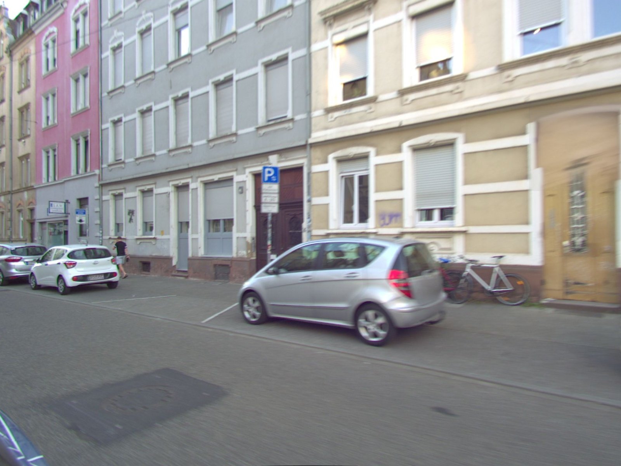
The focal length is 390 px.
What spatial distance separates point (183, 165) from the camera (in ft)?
50.7

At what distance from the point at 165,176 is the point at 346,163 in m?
8.89

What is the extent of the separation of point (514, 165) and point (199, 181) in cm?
1100

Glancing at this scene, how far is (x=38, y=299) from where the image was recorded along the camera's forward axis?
1128 cm

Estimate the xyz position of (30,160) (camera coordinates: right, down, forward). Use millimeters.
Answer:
(-18769, -4744, 26012)

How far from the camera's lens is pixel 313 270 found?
20.6 feet

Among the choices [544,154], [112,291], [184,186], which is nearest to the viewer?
[544,154]

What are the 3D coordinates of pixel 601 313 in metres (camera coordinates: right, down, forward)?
(5.45, 1.46, 7.25)

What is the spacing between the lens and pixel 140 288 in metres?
13.3

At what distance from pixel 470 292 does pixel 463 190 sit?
7.74 ft

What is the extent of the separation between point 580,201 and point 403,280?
530 centimetres

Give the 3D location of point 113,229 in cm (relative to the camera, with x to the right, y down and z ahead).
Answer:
(-987, -16, 1940)

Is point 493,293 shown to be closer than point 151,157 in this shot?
Yes

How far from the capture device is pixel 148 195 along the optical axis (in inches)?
693

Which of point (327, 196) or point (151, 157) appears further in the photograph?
point (151, 157)

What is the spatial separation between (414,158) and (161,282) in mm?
10411

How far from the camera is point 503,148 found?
870 centimetres

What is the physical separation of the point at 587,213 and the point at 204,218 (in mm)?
12185

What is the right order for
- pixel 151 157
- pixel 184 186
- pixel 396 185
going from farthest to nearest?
pixel 151 157, pixel 184 186, pixel 396 185

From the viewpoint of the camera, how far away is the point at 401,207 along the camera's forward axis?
10.1 meters

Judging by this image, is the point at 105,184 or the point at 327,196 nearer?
the point at 327,196

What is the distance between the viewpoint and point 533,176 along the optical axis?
8321 millimetres

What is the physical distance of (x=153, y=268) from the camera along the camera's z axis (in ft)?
55.2
